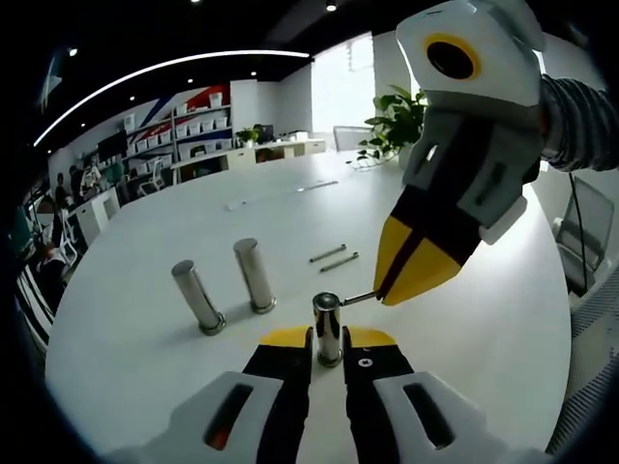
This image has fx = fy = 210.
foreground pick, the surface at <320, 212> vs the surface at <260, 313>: The surface at <260, 313>
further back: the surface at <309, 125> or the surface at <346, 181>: The surface at <309, 125>
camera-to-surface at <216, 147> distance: 417.1 cm
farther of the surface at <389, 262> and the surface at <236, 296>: The surface at <236, 296>
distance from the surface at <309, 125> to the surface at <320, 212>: 462.1 cm
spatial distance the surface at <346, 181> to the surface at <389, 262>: 46.7 cm
